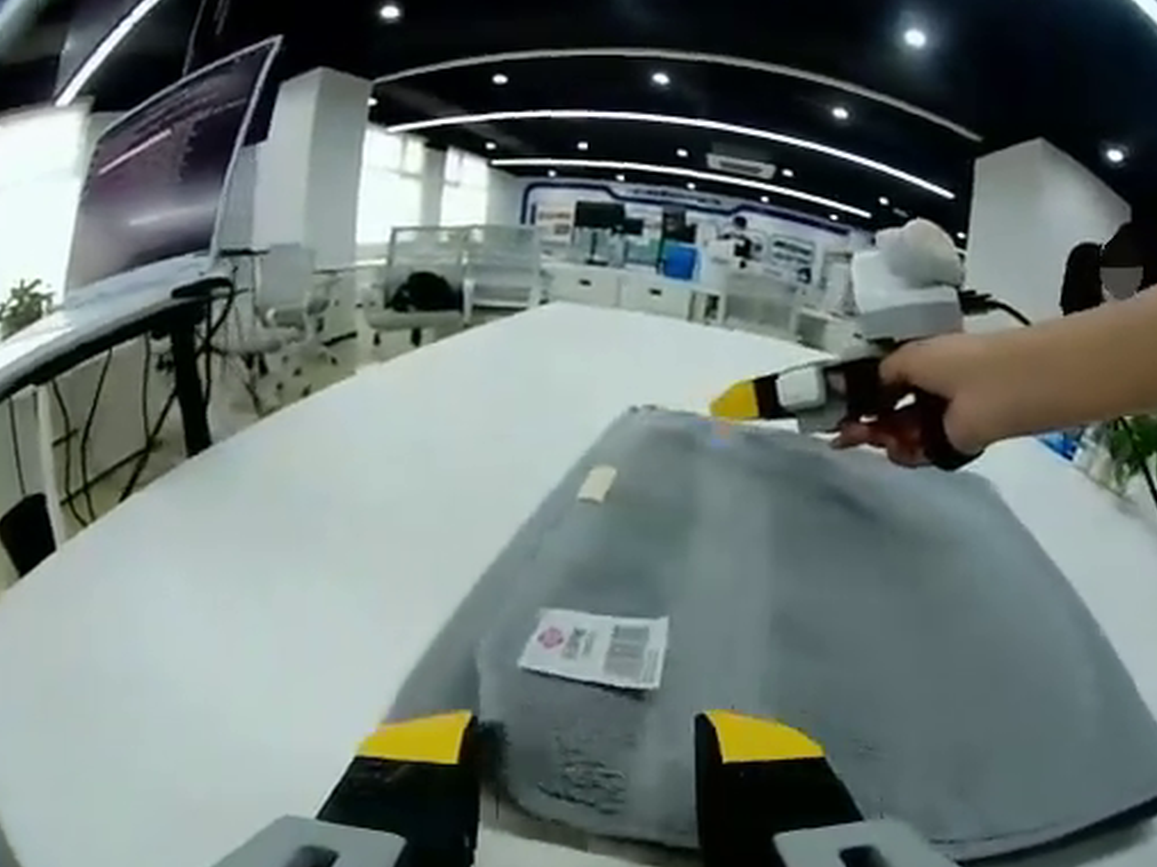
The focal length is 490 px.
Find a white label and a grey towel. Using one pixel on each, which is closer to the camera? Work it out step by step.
White label: pixel (586, 648), depth ≈ 16.6 cm
Grey towel: pixel (849, 598), depth ≈ 20.8 cm
Comparison: 16.6 < 20.8
Closer to the camera: white label
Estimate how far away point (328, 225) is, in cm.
315.9
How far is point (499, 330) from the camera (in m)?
0.682
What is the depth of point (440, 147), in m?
4.867
